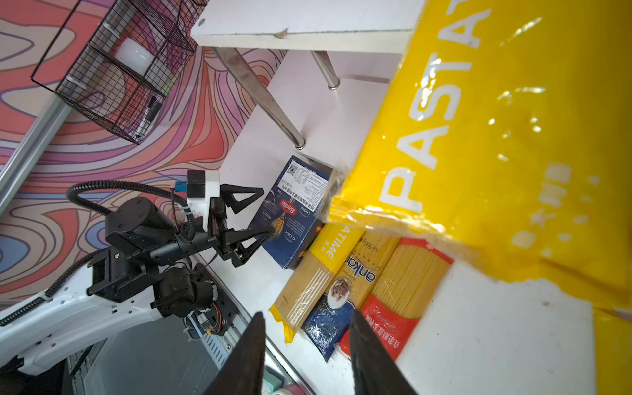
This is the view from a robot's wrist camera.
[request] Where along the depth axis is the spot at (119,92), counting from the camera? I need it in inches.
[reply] roughly 20.3in
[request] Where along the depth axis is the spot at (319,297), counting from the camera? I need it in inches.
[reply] roughly 16.9in
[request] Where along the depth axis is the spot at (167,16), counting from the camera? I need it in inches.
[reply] roughly 20.8in
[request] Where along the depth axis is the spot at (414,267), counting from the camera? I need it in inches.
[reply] roughly 14.9in
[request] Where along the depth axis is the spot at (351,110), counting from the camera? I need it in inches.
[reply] roughly 19.5in
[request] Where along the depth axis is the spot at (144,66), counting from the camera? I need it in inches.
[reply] roughly 17.1in
